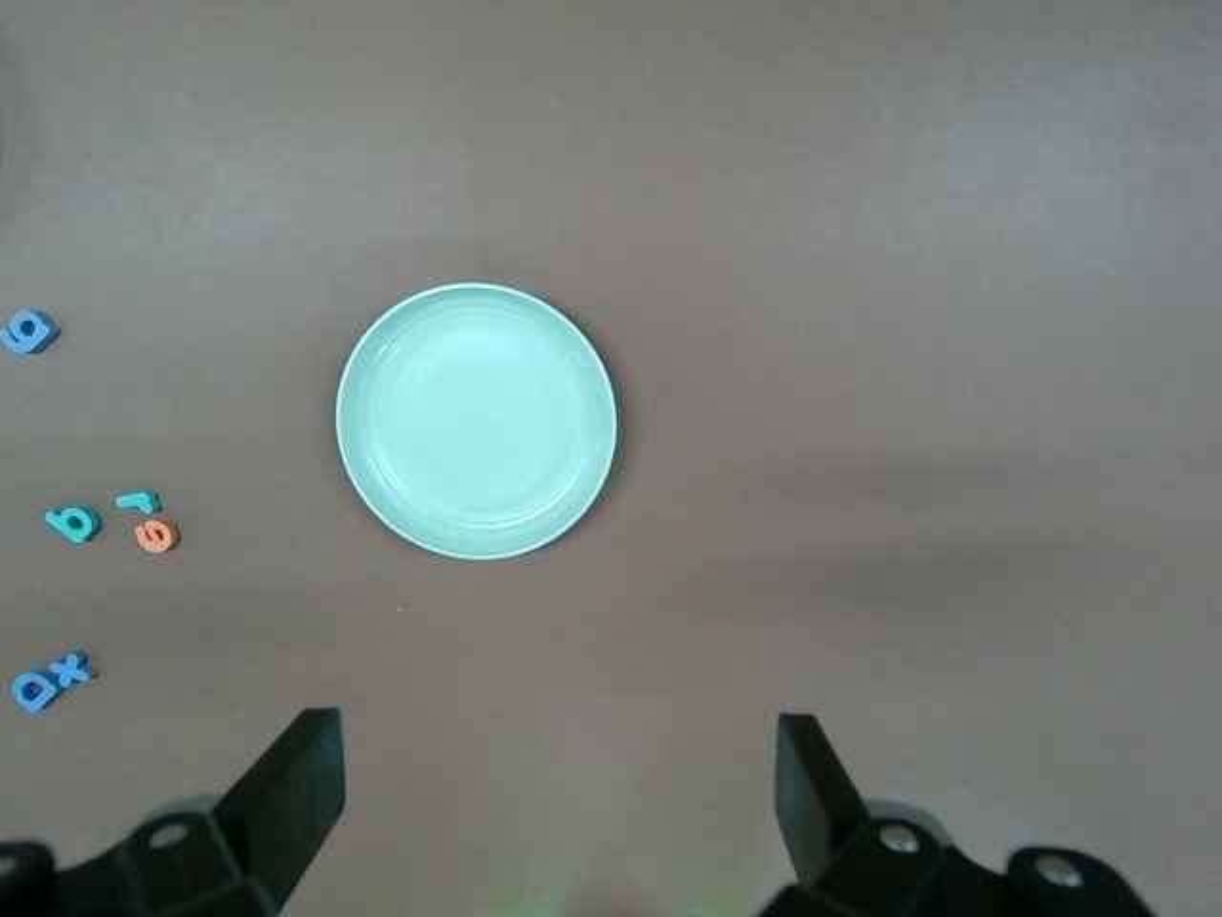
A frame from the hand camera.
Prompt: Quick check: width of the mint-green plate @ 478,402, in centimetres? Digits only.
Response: 19.9

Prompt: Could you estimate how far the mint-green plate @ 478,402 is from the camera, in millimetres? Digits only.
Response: 541

